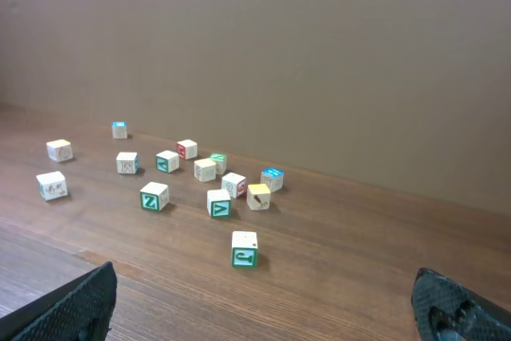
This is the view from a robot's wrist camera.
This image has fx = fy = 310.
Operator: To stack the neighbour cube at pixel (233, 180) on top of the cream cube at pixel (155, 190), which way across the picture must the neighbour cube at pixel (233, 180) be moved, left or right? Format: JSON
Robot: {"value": "left"}
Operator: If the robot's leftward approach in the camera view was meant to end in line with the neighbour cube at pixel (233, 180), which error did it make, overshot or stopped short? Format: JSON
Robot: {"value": "stopped short"}
